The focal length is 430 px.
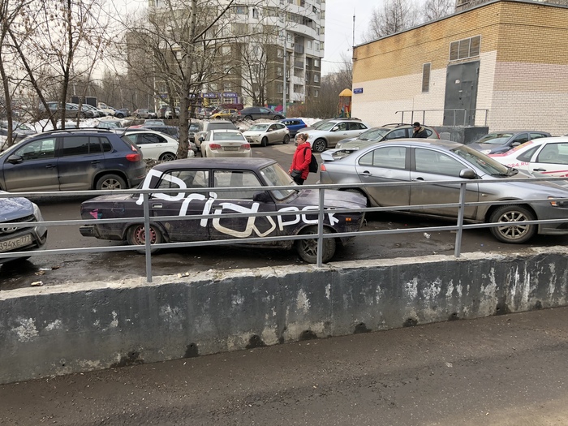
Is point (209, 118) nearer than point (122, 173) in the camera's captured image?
No

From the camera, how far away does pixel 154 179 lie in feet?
19.6

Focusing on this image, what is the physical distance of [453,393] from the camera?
3.39 meters

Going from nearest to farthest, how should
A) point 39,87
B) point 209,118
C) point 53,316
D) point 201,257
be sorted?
point 53,316 < point 201,257 < point 39,87 < point 209,118

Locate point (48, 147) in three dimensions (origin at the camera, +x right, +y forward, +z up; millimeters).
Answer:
(-5466, 10070, 1524)

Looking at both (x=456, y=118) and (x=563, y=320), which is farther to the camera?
(x=456, y=118)

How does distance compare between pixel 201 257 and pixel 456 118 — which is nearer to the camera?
pixel 201 257

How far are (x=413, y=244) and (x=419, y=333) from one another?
7.39ft

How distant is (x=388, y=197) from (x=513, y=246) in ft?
6.70

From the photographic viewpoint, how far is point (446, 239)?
21.8 feet

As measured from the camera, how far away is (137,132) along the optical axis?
52.0ft

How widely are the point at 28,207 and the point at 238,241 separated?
10.6ft

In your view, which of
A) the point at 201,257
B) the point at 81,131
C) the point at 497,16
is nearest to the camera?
the point at 201,257

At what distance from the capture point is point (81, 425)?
3.05 m

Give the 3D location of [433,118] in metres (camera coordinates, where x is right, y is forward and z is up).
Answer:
(8.24, 23.89, 5.18)

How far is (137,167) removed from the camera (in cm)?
1066

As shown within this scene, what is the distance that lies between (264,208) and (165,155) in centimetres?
1178

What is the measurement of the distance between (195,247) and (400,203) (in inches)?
137

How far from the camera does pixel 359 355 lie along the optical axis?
395cm

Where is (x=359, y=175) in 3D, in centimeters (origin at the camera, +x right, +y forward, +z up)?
(135, 784, 67)

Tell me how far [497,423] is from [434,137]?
1195 centimetres

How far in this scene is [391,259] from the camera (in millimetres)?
4543

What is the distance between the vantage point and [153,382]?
3.57 meters
